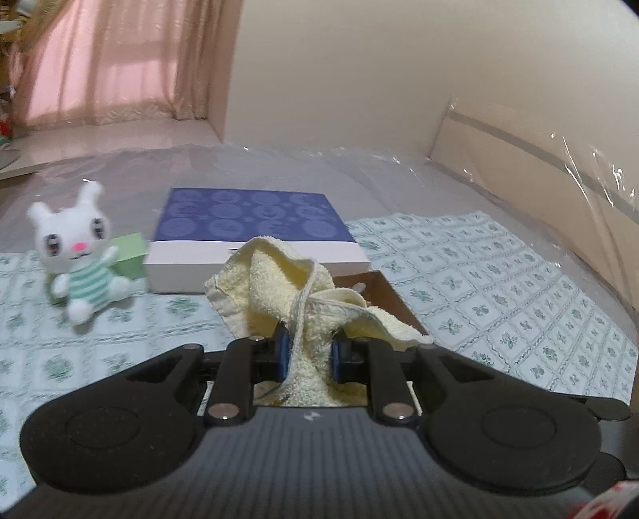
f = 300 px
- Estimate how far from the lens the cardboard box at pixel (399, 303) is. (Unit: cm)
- 41.9 cm.
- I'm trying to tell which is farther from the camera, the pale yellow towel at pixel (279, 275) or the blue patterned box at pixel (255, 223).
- The blue patterned box.
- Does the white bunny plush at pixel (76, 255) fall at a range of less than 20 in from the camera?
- Yes.
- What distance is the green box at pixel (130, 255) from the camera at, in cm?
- 41.5 cm.
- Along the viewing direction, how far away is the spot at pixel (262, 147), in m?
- 1.128 m.
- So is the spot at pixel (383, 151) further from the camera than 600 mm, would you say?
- Yes.
